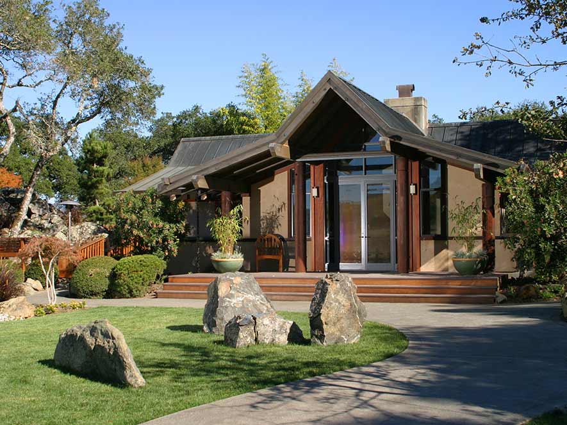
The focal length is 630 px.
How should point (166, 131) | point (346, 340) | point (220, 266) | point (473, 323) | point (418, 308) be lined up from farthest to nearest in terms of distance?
point (166, 131)
point (220, 266)
point (418, 308)
point (473, 323)
point (346, 340)

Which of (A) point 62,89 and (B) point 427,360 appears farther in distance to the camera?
(A) point 62,89

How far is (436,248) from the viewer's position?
16.3 metres

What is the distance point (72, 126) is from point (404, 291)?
22.8m

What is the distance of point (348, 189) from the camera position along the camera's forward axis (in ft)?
55.8

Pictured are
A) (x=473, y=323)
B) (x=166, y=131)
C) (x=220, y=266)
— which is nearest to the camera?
(x=473, y=323)

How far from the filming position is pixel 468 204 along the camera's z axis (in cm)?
1616

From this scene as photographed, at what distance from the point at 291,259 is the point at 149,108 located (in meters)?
18.6

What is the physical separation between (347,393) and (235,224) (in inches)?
408

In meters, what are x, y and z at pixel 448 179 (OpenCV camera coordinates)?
(4.29, -0.86, 16.39)

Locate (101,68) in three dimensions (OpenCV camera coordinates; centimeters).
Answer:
(-889, -701, 3088)

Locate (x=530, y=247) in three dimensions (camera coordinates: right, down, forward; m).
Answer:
(4.63, 0.65, 11.85)

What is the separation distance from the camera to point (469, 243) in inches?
542

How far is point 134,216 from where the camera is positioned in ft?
54.4

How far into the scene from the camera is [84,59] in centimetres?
3075

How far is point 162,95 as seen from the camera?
33.5 meters

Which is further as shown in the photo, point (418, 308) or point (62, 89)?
point (62, 89)

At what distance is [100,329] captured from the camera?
6.66 metres

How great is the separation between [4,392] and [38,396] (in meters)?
0.41

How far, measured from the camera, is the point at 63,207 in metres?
36.3

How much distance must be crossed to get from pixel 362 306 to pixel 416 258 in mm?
6984

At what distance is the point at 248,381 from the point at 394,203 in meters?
10.9

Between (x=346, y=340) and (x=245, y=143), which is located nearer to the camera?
(x=346, y=340)
